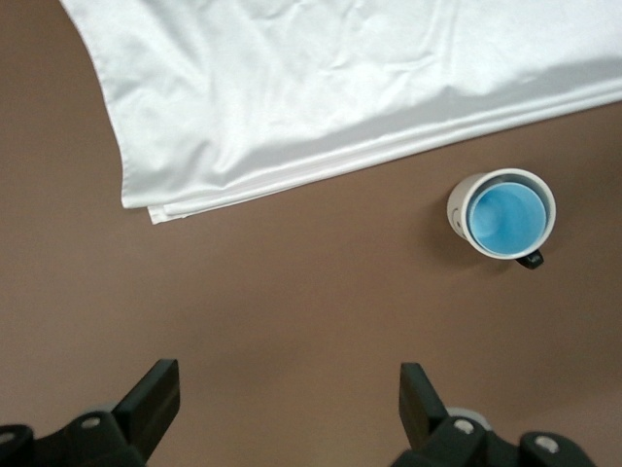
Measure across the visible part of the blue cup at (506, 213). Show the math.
Physical span ≈ 7.8 cm
Edges: (506, 182), (506, 255)
Span in the image = 255 - 182 = 73 px
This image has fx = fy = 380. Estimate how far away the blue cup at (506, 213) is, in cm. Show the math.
Depth = focal length × physical span / span in the image = 380 × 7.8 / 73 = 40.6 cm
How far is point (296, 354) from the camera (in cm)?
53.2
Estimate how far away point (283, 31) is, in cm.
46.5
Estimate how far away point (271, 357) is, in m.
0.537
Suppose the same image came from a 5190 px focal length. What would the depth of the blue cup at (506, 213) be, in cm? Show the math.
Depth = focal length × physical span / span in the image = 5190 × 7.8 / 73 = 554.5 cm
